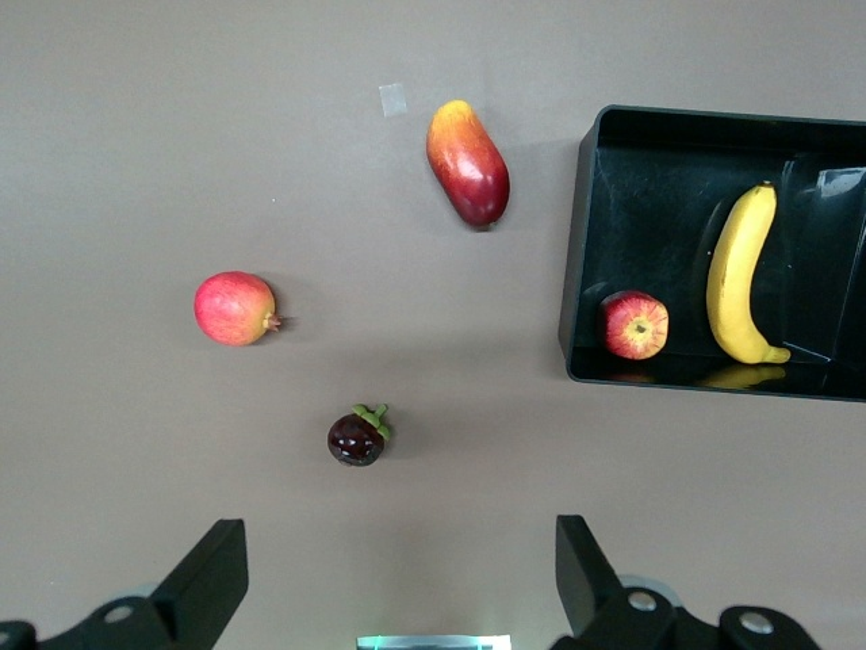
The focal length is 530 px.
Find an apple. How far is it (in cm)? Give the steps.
Position in the image: (632, 317)
Edge pixels: (598, 325), (667, 325)
Size in pixels = 667 - 598 = 69 px
Physical size: about 6.5 cm
Depth = focal length * physical size / size in pixels = 530 * 6.5 / 69 = 49.9 cm
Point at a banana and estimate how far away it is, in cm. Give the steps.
Position in the image: (750, 220)
Edge pixels: (737, 202), (751, 364)
Size in pixels = sqrt((751 - 737)^2 + (364 - 202)^2) = 163 px
Physical size: about 16.8 cm
Depth = focal length * physical size / size in pixels = 530 * 16.8 / 163 = 54.6 cm
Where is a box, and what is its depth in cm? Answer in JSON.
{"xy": [663, 175], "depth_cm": 53.6}
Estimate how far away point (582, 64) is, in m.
0.52
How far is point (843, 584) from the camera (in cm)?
63.2
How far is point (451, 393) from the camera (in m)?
0.59
